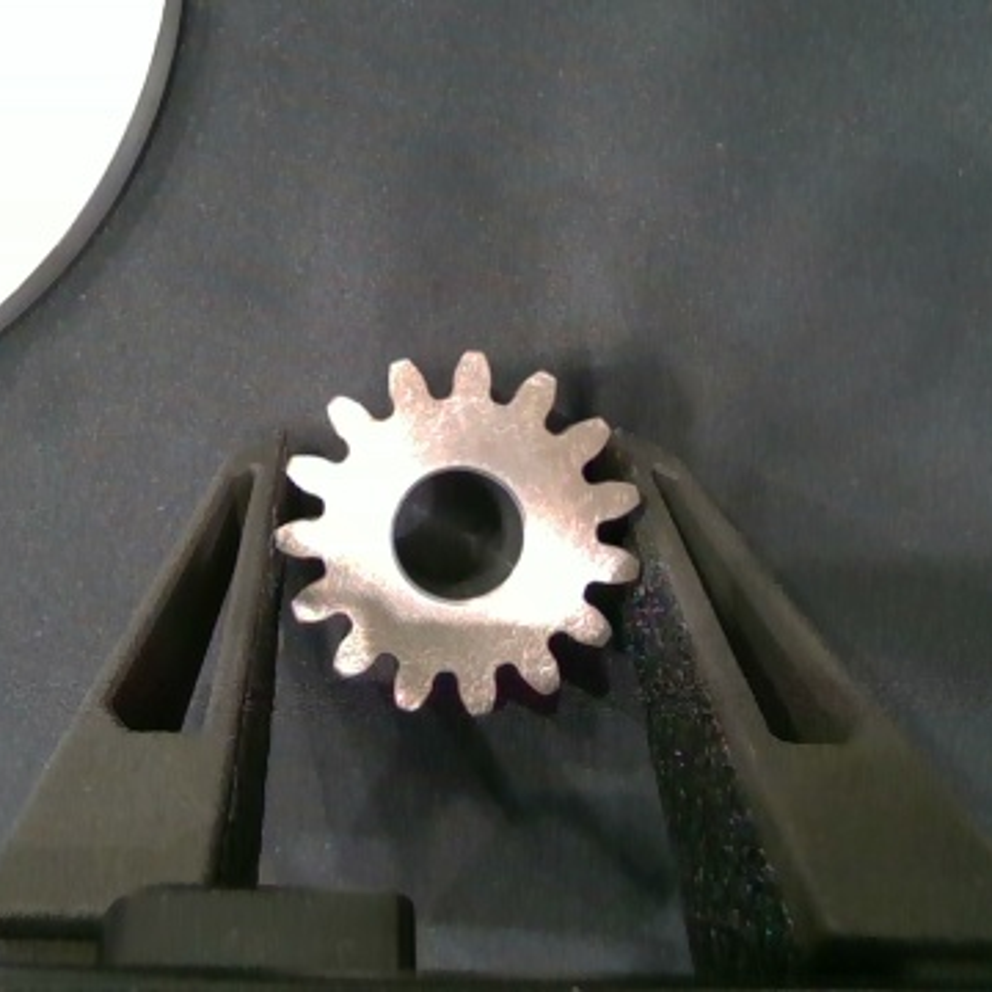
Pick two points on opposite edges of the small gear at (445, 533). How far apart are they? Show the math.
True size ≈ 3.8 cm
Endpoints: (276, 533), (596, 533)
Size in the image = 596 - 276 = 320 px
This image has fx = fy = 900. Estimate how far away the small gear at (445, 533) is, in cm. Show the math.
Distance = focal length * true size / size in the image = 900 * 3.8 / 320 = 10.7 cm
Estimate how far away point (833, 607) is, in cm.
12.8
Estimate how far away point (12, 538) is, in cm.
13.1
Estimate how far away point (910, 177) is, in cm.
12.6
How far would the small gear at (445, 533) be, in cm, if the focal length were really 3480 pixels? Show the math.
Distance = focal length * true size / size in the image = 3480 * 3.8 / 320 = 41.3 cm
